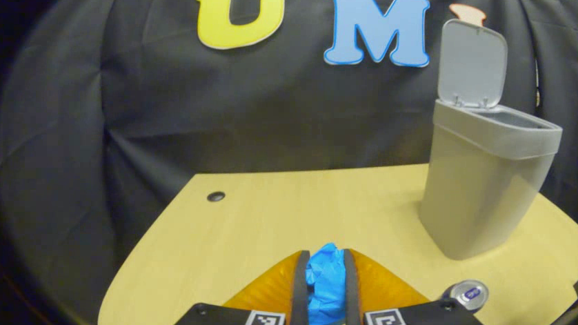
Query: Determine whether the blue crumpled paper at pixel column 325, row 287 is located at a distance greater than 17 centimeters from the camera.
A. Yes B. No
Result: B
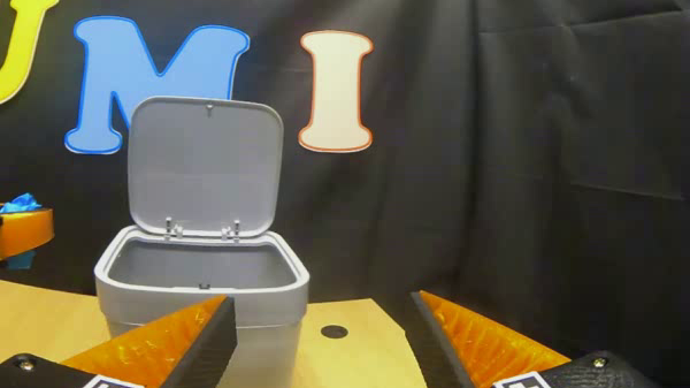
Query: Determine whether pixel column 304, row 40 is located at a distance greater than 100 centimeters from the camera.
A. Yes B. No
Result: B
